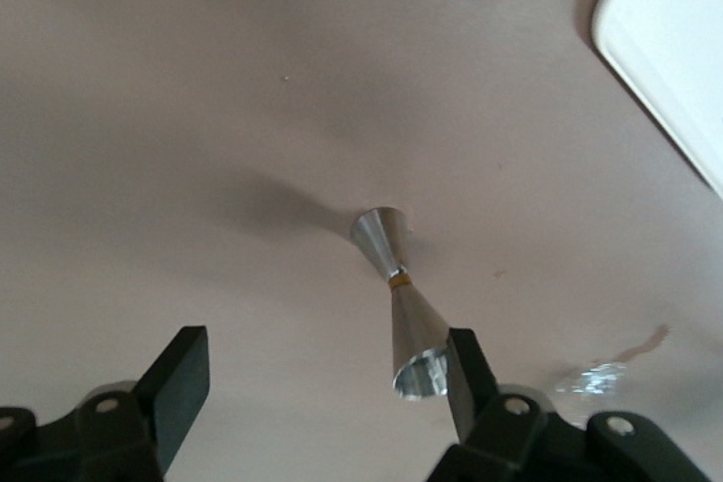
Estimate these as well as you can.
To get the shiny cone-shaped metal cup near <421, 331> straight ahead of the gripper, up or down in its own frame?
Down.

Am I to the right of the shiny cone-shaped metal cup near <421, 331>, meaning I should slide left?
No.

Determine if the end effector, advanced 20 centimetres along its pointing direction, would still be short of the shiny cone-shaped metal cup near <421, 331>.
No.

